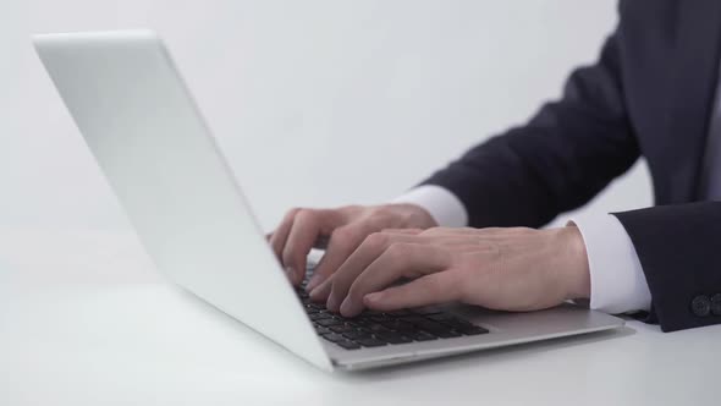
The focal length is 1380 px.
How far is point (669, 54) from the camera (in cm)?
136.4
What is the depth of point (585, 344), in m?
0.890
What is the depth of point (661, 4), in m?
1.378
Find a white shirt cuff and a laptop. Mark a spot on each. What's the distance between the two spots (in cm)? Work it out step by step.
White shirt cuff: at (614, 267), depth ≈ 94.8 cm
Laptop: at (224, 221), depth ≈ 79.1 cm
Offset in the image plane ≈ 25.5 cm
Depth offset = 94.8 - 79.1 = 15.7 cm
Total distance = √(offset in the image plane² + depth offset²) = √(25.5² + 15.7²) = 29.9 cm
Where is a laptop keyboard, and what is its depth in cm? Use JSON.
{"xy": [385, 324], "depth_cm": 88.2}
